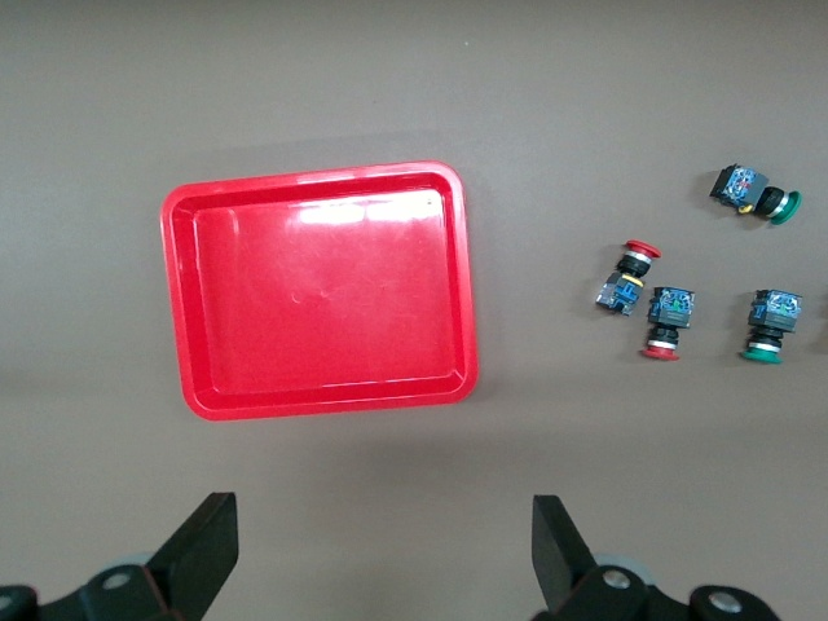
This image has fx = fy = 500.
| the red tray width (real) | 332 millimetres |
